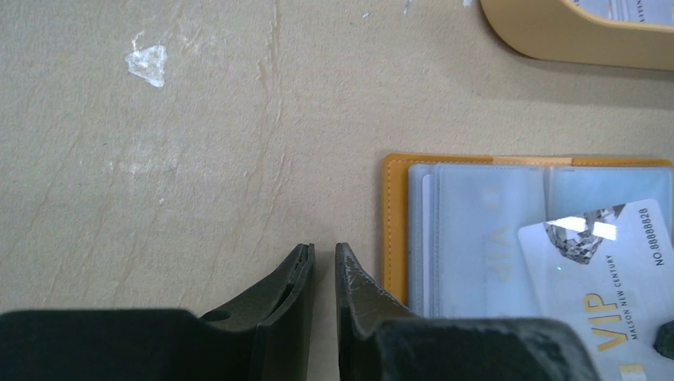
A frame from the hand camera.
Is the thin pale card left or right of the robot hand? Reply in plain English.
The lateral correction needed for the thin pale card is to the right.
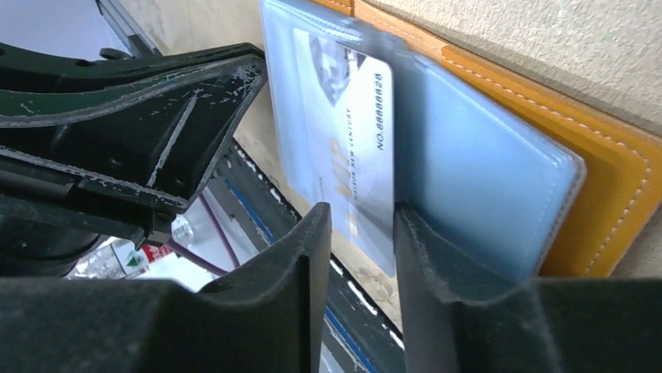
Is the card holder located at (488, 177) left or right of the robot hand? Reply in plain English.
The lateral correction needed for the card holder located at (488, 177) is to the right.
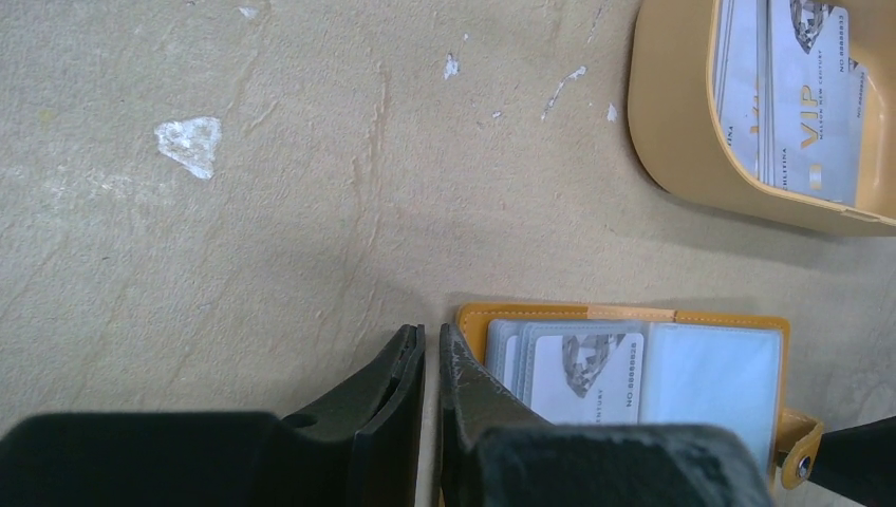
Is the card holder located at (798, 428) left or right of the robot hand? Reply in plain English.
The lateral correction needed for the card holder located at (798, 428) is to the right.
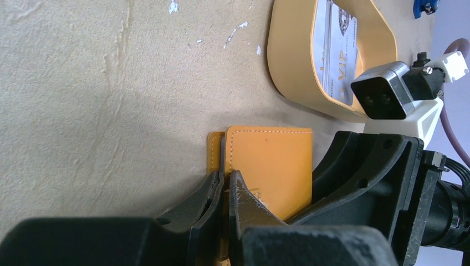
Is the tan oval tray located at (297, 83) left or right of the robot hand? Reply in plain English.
The lateral correction needed for the tan oval tray is to the right.
